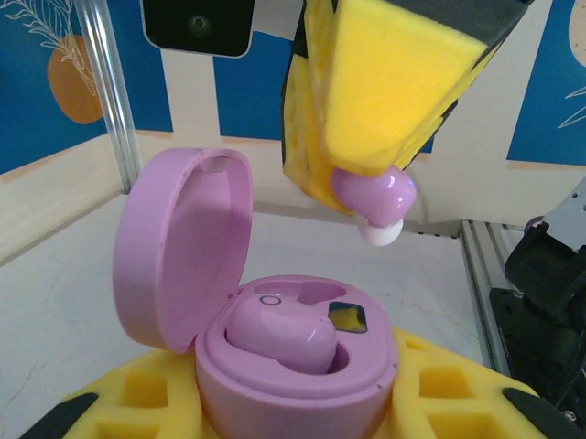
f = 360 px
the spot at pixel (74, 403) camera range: 58 mm
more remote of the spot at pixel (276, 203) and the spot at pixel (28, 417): the spot at pixel (276, 203)
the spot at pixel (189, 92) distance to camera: 725 mm
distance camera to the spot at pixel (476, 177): 648 mm
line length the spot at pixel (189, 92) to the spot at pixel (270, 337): 746 mm
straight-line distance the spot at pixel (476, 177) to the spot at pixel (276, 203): 398 mm
